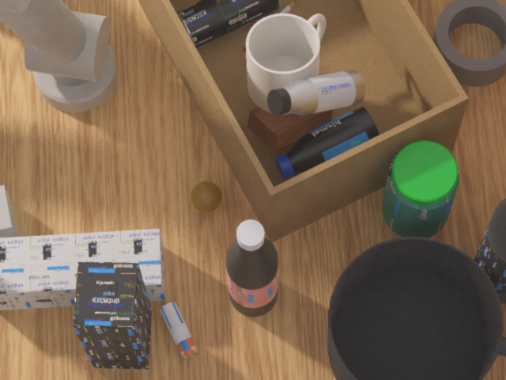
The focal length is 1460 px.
Query: What distance separates the jar at [420, 189] from the camera? Roughly is fine.
Result: approx. 6 feet
Query: Tell me the distance from the viewpoint to the bottle at [252, 271]. Roughly is fine.
Result: approx. 5 feet
Query: Where along the depth axis is the battery at [179, 331], counting from the camera? Roughly is fine.
Result: approx. 6 feet
